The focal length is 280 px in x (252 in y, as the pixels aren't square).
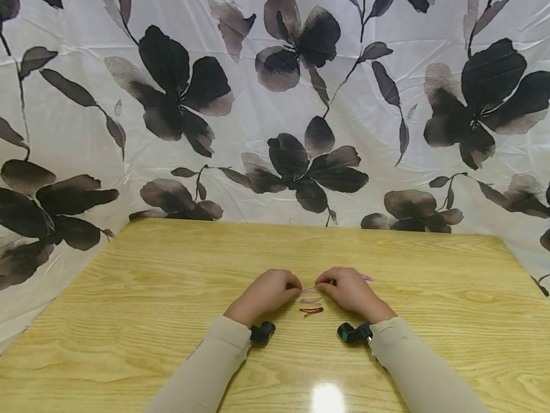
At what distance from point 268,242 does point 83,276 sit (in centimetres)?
40.2

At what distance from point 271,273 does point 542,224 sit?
22.62 inches

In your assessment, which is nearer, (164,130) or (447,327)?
(447,327)

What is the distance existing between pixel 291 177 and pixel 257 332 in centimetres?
36.9

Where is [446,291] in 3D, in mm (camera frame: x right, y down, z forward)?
(363, 200, 550)

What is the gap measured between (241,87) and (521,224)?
2.267 ft

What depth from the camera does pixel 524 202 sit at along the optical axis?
0.532 meters

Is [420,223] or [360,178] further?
[420,223]

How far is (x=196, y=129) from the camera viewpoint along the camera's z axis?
626 mm

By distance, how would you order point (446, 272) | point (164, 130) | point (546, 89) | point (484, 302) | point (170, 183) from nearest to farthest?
point (546, 89) → point (484, 302) → point (446, 272) → point (164, 130) → point (170, 183)

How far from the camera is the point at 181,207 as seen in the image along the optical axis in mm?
794

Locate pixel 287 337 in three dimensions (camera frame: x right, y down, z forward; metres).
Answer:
(0.023, 0.260, 0.502)

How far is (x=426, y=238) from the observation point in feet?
2.249

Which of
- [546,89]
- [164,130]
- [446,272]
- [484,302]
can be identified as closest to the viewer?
[546,89]

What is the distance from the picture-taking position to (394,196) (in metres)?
0.646

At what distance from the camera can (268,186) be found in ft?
2.262

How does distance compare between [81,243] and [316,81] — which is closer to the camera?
[316,81]

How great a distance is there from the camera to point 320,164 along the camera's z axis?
24.62 inches

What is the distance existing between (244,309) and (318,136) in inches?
15.55

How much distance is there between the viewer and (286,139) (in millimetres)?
601

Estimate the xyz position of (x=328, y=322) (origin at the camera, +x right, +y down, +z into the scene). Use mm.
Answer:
(102, 243, 517)

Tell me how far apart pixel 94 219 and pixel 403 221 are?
75.2 centimetres

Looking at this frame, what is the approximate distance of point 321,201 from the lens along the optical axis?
0.692 m
